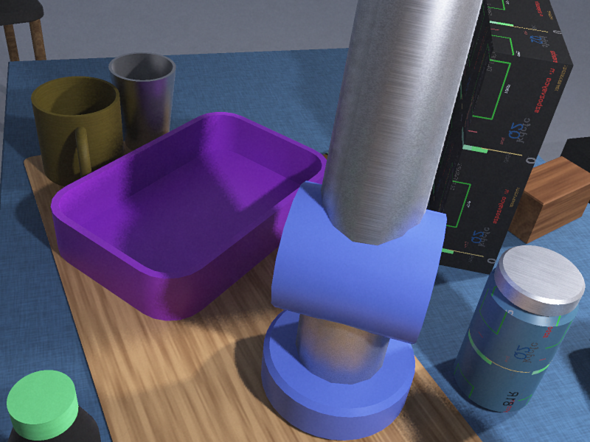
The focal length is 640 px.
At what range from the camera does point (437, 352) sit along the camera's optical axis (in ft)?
1.684

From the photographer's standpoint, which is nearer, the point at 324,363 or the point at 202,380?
the point at 324,363

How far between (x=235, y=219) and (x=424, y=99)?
0.310 meters

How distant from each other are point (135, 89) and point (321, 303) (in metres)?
0.354

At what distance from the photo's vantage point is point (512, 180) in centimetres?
52.7

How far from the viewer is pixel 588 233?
2.152 ft

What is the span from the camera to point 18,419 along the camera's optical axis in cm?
28.8

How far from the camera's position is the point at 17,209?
1.968ft

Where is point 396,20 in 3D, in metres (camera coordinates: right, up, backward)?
(0.051, 0.100, -0.320)

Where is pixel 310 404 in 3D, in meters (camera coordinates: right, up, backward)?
(0.010, -0.121, -0.422)

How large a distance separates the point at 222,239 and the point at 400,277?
0.848ft

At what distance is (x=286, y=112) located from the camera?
2.596 ft

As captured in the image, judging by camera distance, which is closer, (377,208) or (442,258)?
(377,208)

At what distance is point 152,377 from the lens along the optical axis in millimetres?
466

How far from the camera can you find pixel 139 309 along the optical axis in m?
0.512

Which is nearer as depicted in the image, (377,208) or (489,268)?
(377,208)

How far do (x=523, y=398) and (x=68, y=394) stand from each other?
318 mm
